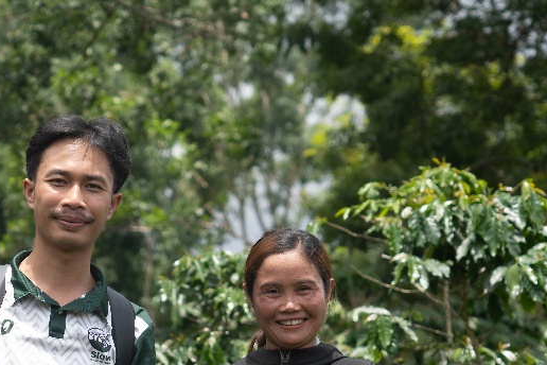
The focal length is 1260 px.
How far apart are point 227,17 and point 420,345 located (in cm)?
801

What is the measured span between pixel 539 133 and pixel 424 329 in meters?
9.10

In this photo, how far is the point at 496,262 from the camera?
464cm

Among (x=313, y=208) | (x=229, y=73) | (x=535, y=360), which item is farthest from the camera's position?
(x=229, y=73)

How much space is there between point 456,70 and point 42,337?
1184 centimetres

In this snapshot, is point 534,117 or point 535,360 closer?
point 535,360

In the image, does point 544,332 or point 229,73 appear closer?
point 544,332

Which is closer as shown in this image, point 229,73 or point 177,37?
point 177,37

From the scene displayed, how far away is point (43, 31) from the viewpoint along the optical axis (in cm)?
1276

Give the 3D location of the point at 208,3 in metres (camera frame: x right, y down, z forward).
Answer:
(-0.71, -1.91, 13.68)

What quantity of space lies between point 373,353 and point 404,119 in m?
9.10

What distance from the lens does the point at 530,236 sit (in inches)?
181

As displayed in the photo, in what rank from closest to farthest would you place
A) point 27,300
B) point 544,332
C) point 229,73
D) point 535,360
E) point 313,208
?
point 27,300
point 535,360
point 544,332
point 313,208
point 229,73

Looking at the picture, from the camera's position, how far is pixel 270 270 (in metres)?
2.98

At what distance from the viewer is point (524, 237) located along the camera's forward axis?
460 centimetres

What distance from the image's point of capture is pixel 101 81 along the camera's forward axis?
53.9 ft

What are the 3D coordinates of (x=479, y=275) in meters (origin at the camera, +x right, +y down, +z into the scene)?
(0.76, 0.34, 4.75)

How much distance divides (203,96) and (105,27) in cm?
692

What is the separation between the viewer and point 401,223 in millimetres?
4625

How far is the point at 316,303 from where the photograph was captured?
297 cm

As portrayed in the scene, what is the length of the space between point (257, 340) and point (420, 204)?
5.32ft

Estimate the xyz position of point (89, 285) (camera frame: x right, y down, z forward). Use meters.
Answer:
(-0.40, 0.23, 2.74)

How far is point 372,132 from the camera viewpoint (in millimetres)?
14192
